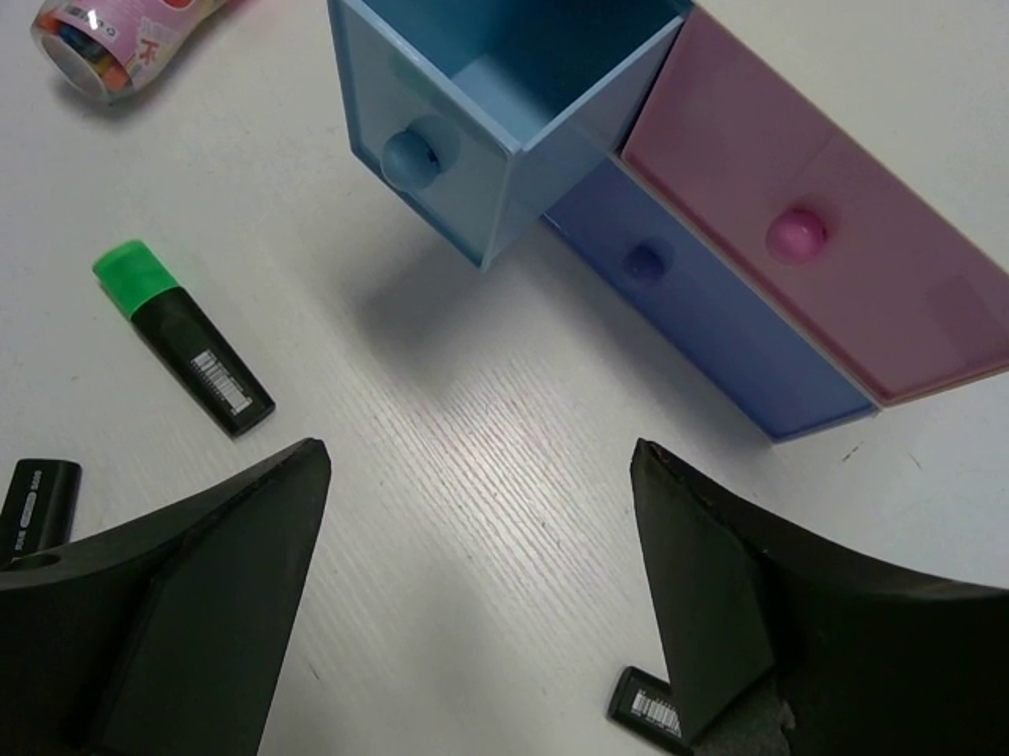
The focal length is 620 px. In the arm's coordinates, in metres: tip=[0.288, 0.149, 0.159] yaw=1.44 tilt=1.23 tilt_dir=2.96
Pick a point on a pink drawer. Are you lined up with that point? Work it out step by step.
Pink drawer: pixel (853, 255)
Going straight down, the gripper lands at: (441, 525)
Error right in the image ≈ 0.128 m
Error up in the image ≈ 0.078 m
Image right, in the arm's axes = (cos(yaw), sin(yaw)) = (cos(1.44), sin(1.44)) = (0.130, 0.991)
Image up, in the arm's axes = (-sin(yaw), cos(yaw)) = (-0.991, 0.130)
Move = error right · image right + error up · image up = 0.128 · (0.130, 0.991) + 0.078 · (-0.991, 0.130) = (-0.061, 0.137) m
Goal = tip + move = (0.288, 0.149) + (-0.061, 0.137) = (0.227, 0.286) m
Distance to move = √((-0.061)² + 0.137²) = 0.150 m
Lined up (within 0.02 m)? 0.150 ≥ 0.02, so no
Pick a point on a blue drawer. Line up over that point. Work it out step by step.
Blue drawer: pixel (656, 263)
Going straight down, the gripper lands at: (441, 525)
Error right in the image ≈ 0.092 m
Error up in the image ≈ 0.118 m
Image right, in the arm's axes = (cos(yaw), sin(yaw)) = (cos(1.44), sin(1.44)) = (0.130, 0.991)
Image up, in the arm's axes = (-sin(yaw), cos(yaw)) = (-0.991, 0.130)
Move = error right · image right + error up · image up = 0.092 · (0.130, 0.991) + 0.118 · (-0.991, 0.130) = (-0.105, 0.107) m
Goal = tip + move = (0.288, 0.149) + (-0.105, 0.107) = (0.183, 0.256) m
Distance to move = √((-0.105)² + 0.107²) = 0.150 m
Lined up already (within 0.02 m)? 0.150 ≥ 0.02, so no
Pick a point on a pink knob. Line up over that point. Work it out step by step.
Pink knob: pixel (796, 235)
Going straight down, the gripper lands at: (441, 525)
Error right in the image ≈ 0.109 m
Error up in the image ≈ 0.086 m
Image right, in the arm's axes = (cos(yaw), sin(yaw)) = (cos(1.44), sin(1.44)) = (0.130, 0.991)
Image up, in the arm's axes = (-sin(yaw), cos(yaw)) = (-0.991, 0.130)
Move = error right · image right + error up · image up = 0.109 · (0.130, 0.991) + 0.086 · (-0.991, 0.130) = (-0.071, 0.119) m
Goal = tip + move = (0.288, 0.149) + (-0.071, 0.119) = (0.217, 0.268) m
Distance to move = √((-0.071)² + 0.119²) = 0.139 m
Lined up already (within 0.02 m)? 0.139 ≥ 0.02, so no
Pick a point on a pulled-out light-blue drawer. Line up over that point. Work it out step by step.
Pulled-out light-blue drawer: pixel (502, 85)
Going straight down, the gripper lands at: (441, 525)
Error right in the image ≈ 0.011 m
Error up in the image ≈ 0.169 m
Image right, in the arm's axes = (cos(yaw), sin(yaw)) = (cos(1.44), sin(1.44)) = (0.130, 0.991)
Image up, in the arm's axes = (-sin(yaw), cos(yaw)) = (-0.991, 0.130)
Move = error right · image right + error up · image up = 0.011 · (0.130, 0.991) + 0.169 · (-0.991, 0.130) = (-0.166, 0.033) m
Goal = tip + move = (0.288, 0.149) + (-0.166, 0.033) = (0.122, 0.182) m
Distance to move = √((-0.166)² + 0.033²) = 0.169 m
Lined up already (within 0.02 m)? 0.169 ≥ 0.02, so no
